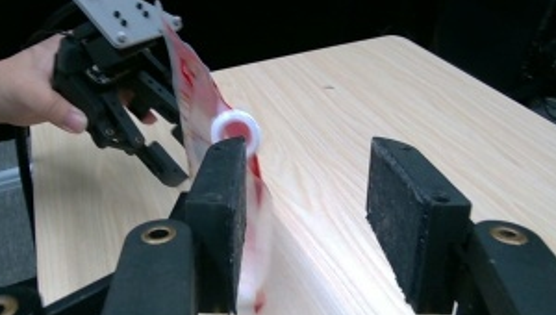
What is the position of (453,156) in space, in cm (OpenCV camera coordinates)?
(20.0, -0.1, 46.0)

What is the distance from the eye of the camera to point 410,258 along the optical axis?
0.262 ft

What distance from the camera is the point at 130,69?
1.029ft

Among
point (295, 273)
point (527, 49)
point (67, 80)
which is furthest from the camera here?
point (527, 49)

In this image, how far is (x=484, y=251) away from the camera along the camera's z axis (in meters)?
0.065

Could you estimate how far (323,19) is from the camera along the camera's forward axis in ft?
4.758

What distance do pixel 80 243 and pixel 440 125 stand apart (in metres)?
0.423

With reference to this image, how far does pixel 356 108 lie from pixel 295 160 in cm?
13.6

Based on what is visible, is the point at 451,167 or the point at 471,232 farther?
the point at 451,167

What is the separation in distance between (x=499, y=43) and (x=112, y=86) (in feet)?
4.968

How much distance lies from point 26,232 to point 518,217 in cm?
118.0

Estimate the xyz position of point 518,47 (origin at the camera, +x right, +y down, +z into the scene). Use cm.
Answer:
(85.5, -39.4, 142.3)

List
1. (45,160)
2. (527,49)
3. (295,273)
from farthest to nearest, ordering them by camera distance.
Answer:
(527,49), (45,160), (295,273)

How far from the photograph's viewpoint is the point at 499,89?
5.015 ft

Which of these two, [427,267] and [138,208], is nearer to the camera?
[427,267]

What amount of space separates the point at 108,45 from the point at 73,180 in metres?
0.197

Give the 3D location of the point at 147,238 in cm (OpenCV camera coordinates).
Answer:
(-2.2, 1.4, 6.9)

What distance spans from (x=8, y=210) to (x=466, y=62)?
5.372 feet

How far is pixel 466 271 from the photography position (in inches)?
2.88

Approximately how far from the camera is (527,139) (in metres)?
0.489

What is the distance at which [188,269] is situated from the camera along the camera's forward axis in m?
0.061

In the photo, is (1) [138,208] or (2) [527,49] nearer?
(1) [138,208]

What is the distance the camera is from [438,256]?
0.076 metres
